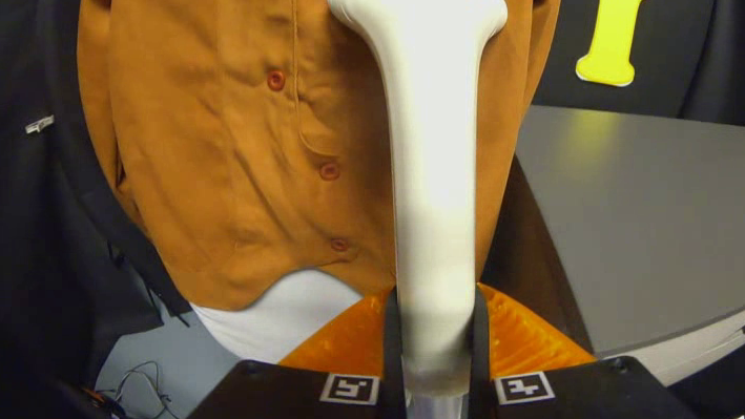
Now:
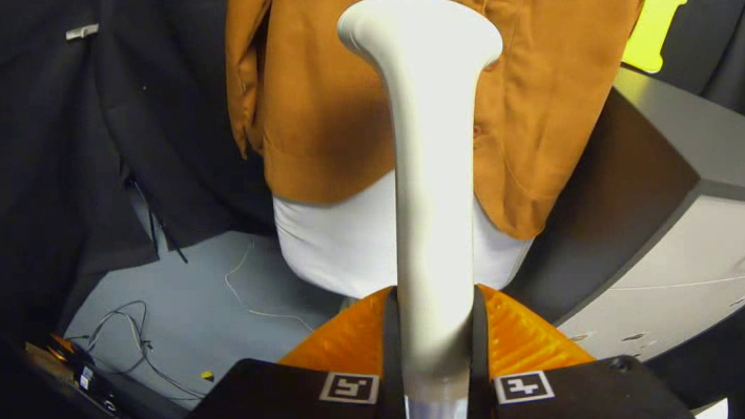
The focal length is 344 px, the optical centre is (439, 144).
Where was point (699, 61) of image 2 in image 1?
[676, 61]
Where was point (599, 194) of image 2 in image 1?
hidden
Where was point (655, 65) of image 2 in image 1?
[625, 76]
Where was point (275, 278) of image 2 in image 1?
hidden
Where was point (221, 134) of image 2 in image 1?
hidden
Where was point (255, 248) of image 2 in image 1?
hidden
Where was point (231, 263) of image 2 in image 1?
hidden
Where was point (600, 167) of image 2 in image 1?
[511, 275]
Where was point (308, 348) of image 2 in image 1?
on the gripper
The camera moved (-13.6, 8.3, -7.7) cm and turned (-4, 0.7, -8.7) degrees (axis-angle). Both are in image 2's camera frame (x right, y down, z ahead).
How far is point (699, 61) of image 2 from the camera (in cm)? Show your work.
Match in image 1: (676, 61)
Lens distortion: too large to triangulate
Depth by eye ≈ 79.4 cm
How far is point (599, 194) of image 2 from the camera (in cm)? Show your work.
Match in image 1: hidden, so can't triangulate
Depth by eye ≈ 33.7 cm
